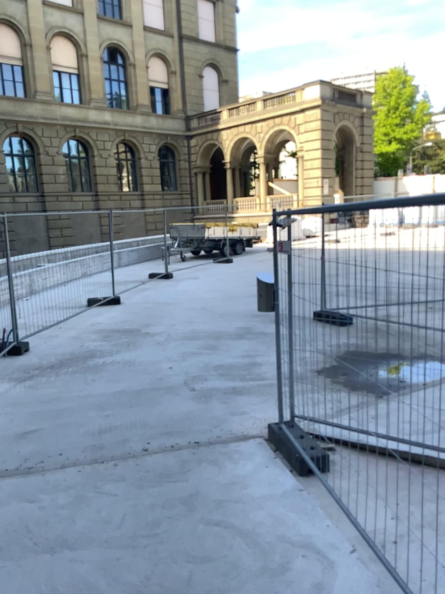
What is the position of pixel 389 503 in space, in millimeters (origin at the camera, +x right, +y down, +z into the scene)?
(1115, 1413, 3240)

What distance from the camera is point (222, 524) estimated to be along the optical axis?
285cm

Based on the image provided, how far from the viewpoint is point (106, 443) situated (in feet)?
13.9

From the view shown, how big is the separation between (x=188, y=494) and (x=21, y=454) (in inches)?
65.2

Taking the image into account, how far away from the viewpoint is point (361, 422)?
173 inches

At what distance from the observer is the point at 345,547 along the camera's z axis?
2543 mm

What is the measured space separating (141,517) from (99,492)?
50 centimetres

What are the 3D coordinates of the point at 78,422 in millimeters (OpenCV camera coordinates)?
(-1395, 1288, 4770)

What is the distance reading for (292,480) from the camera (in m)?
3.41

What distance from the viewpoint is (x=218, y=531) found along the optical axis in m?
2.78

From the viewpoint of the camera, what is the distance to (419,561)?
2.67 metres

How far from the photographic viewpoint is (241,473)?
3.54m

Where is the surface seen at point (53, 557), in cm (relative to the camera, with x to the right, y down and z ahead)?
(-91, 143, 263)

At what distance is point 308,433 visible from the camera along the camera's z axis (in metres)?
4.28
